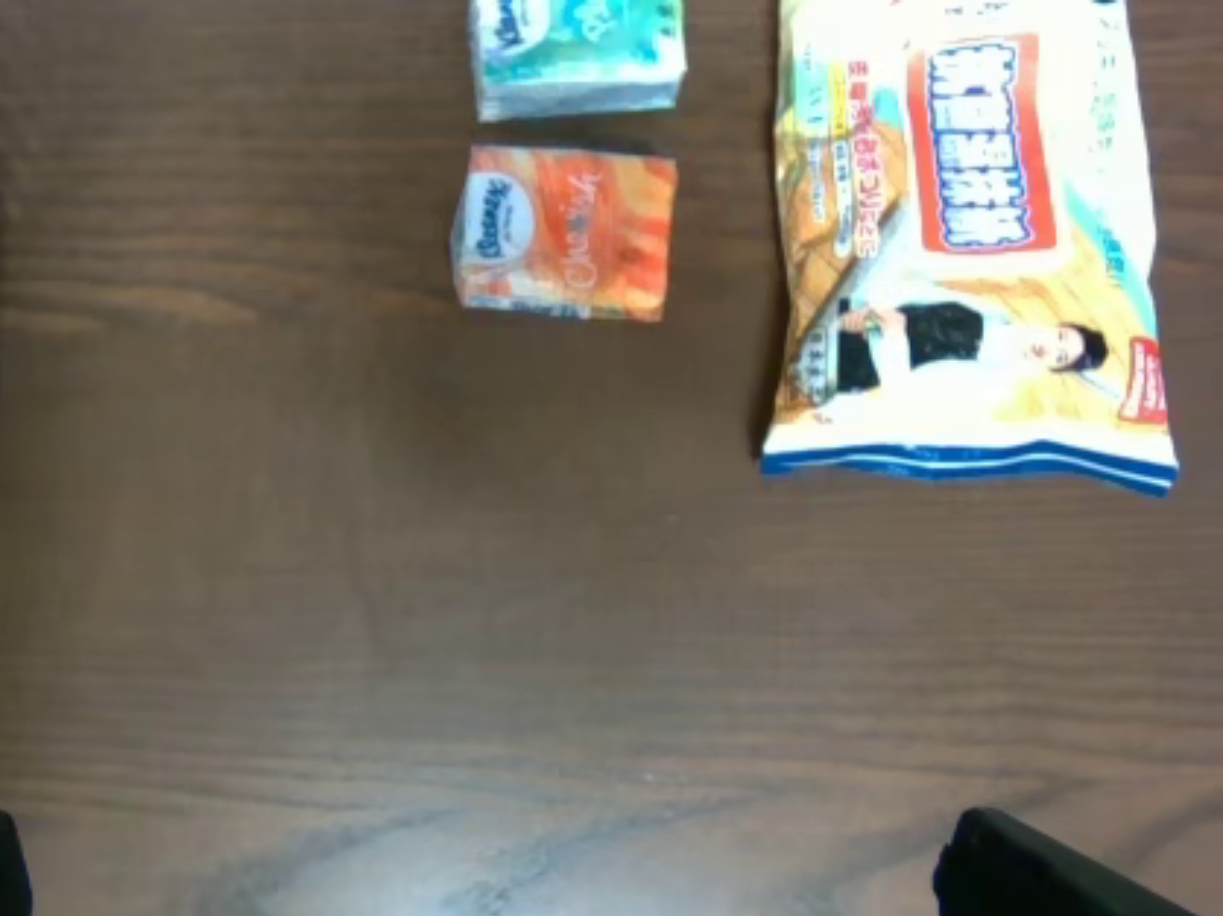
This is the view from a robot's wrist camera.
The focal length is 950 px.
> After trading the spots of the red label at pixel (987, 218) and the small orange packet at pixel (566, 209), which way would the red label at pixel (987, 218) have moved in the picture, right or left?
left
> If a robot that mixes up left and right were told to grab the one on the left in this view, which of the red label at pixel (987, 218) or the small teal-green packet at pixel (572, 57) would it grab?
the red label
> Cropping away the lower part of the picture bit by bit, which of the small teal-green packet at pixel (572, 57) or the small orange packet at pixel (566, 209) is the last to remain?
the small teal-green packet
